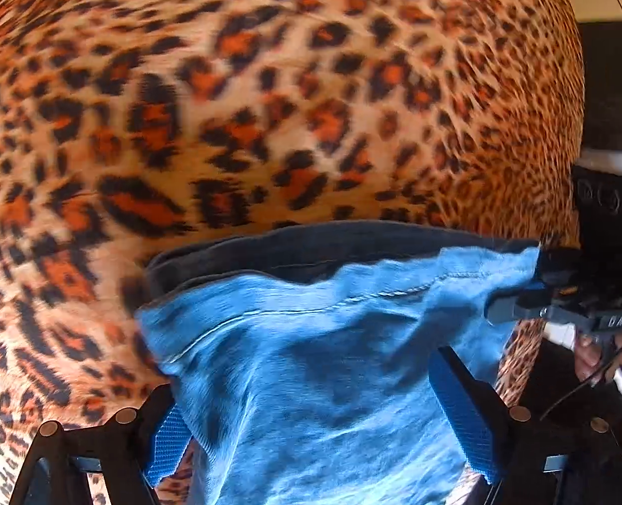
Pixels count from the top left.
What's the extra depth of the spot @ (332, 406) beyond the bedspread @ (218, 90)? 3.6 cm
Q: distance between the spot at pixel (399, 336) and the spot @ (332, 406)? 4.5 cm
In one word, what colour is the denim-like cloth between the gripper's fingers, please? Blue
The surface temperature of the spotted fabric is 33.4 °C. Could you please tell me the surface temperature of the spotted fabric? 33.4 °C
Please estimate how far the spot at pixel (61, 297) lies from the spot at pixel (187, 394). 5.9 cm
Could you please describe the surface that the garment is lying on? It is lying on a soft fabric surface with a leopard-style spotted print.
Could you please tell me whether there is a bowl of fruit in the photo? No, there is no bowl of fruit in the photo.
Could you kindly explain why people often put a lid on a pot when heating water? A lid traps heat and steam, so the water comes to a boil faster.
